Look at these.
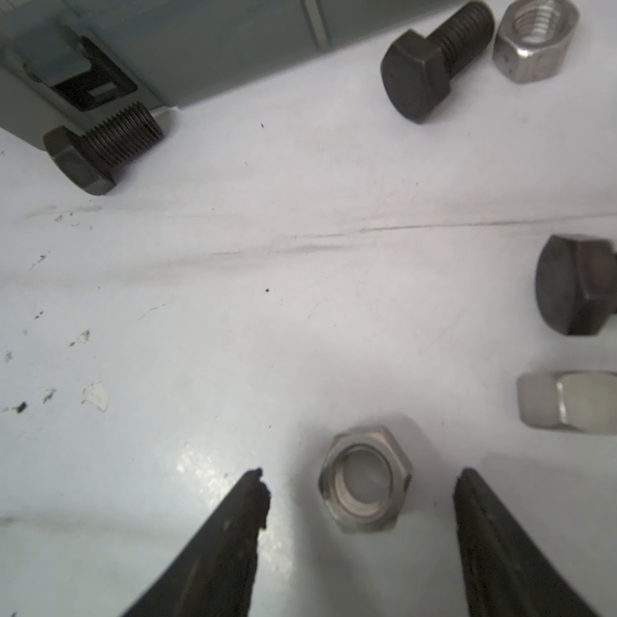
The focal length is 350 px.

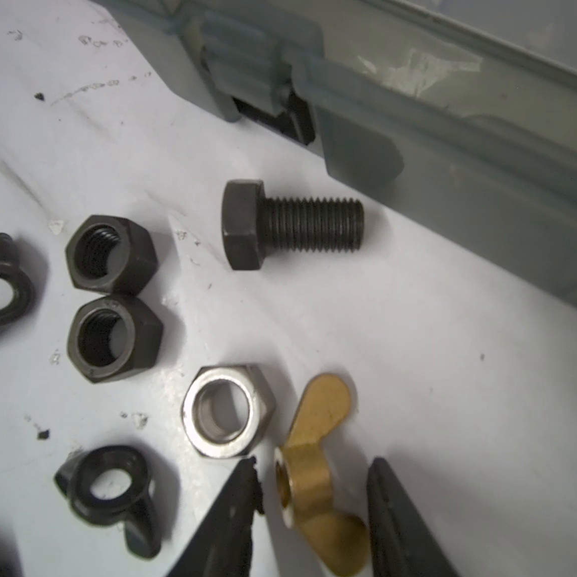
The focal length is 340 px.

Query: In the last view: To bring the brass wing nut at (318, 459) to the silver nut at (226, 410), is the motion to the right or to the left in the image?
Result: Left.
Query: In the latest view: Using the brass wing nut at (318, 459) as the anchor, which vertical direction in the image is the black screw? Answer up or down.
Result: Up.
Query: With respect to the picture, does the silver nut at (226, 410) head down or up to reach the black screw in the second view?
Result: Up.
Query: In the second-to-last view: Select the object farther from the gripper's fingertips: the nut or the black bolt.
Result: The black bolt.
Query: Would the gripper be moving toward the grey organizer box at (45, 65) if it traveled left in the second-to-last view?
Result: Yes.
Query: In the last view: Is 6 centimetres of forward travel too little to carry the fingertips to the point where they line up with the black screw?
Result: No.
